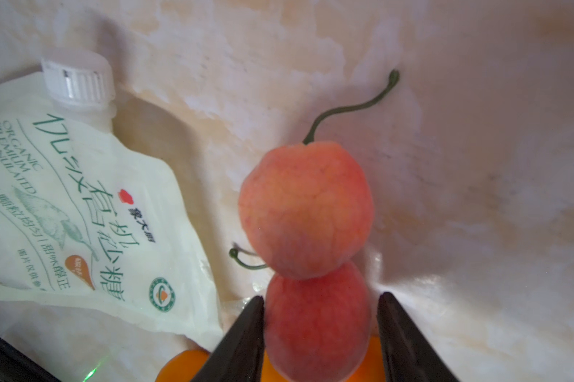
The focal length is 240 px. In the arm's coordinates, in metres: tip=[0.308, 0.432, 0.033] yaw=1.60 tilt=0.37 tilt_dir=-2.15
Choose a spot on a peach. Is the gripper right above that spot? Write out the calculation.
Peach: at (317, 318)
Spot straight below the gripper: (319, 307)
Gap right in the picture: about 0.004 m
Gap up in the picture: about 0.011 m, after correcting for the viewing angle (in raw pixels, the point is below the landing spot)
Picture right, in the arm's axes = (cos(yaw), sin(yaw)) = (cos(1.60), sin(1.60)) = (-0.029, 1.000)
Picture up, in the arm's axes = (-sin(yaw), cos(yaw)) = (-1.000, -0.029)
Move = gap right * picture right + gap up * picture up = 0.004 * (-0.029, 1.000) + 0.011 * (-1.000, -0.029) = (-0.011, 0.004) m
New position = tip + move = (0.308, 0.432) + (-0.011, 0.004) = (0.297, 0.436) m
Length of the move = sqrt((-0.011)^2 + 0.004^2) = 0.012 m
Lined up (within 0.02 m)? 0.012 < 0.02, so yes
